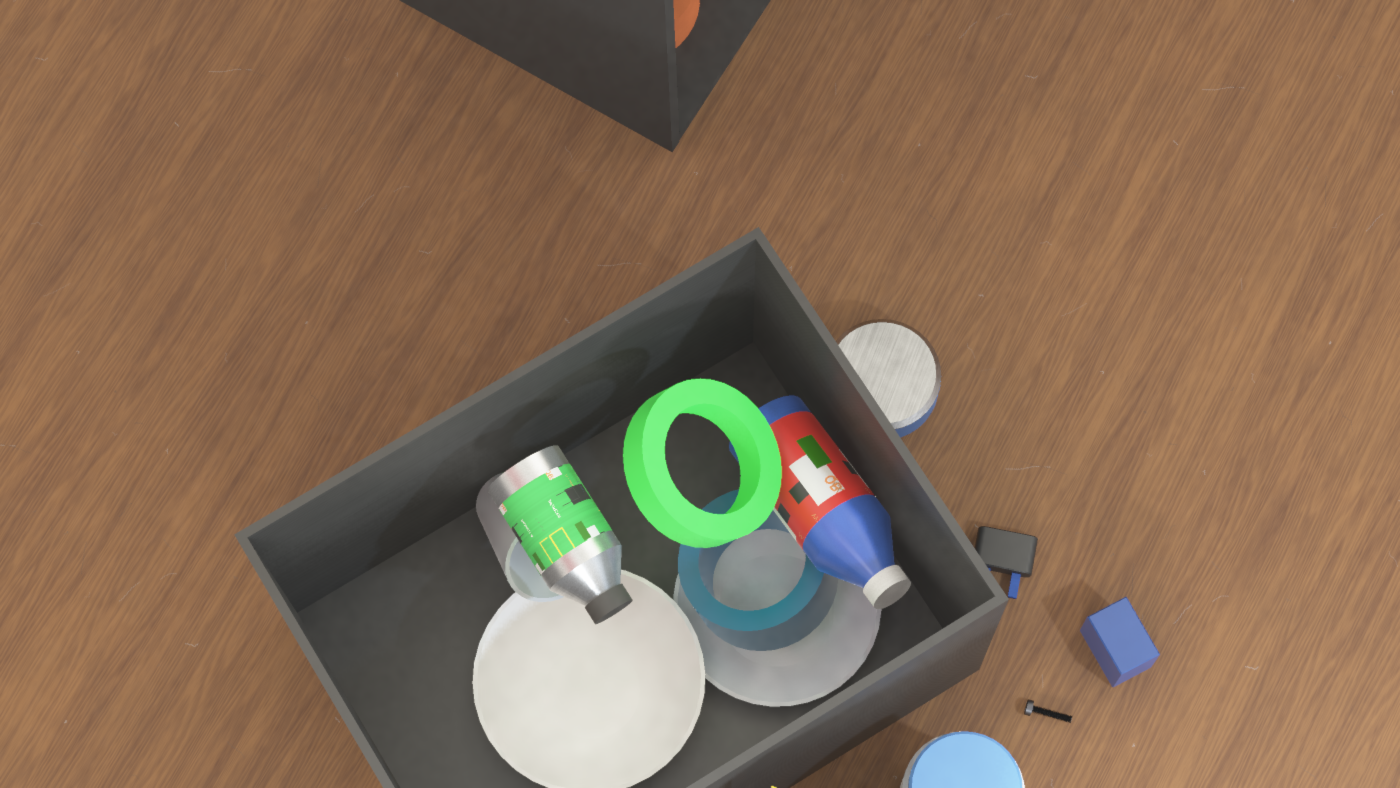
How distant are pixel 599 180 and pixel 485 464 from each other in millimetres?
272

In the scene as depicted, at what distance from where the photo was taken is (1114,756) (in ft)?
6.440

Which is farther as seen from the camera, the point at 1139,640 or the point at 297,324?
the point at 297,324

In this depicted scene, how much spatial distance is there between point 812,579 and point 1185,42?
54.1 centimetres

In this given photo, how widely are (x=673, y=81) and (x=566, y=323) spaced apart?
20.3 centimetres

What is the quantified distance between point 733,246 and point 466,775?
1.405ft

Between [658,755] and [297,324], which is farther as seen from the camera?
[297,324]

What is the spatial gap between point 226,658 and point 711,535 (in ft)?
1.303

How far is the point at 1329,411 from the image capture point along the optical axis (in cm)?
203.8

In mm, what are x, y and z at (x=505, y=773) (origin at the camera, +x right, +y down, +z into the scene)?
(-137, 268, 1961)

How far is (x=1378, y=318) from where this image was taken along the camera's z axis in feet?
6.755

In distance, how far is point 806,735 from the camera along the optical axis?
1.789 metres

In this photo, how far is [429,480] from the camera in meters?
1.903

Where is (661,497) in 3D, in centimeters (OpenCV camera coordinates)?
(-2.5, 6.8, 181.1)

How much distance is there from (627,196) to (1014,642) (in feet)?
1.455

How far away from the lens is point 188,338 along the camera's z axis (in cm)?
206.4

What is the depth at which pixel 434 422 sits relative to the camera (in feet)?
5.945

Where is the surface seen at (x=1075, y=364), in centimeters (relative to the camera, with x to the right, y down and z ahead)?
(27.8, -2.2, 205.0)

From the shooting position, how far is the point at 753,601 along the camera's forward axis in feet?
6.536

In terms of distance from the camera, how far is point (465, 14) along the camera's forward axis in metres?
2.090
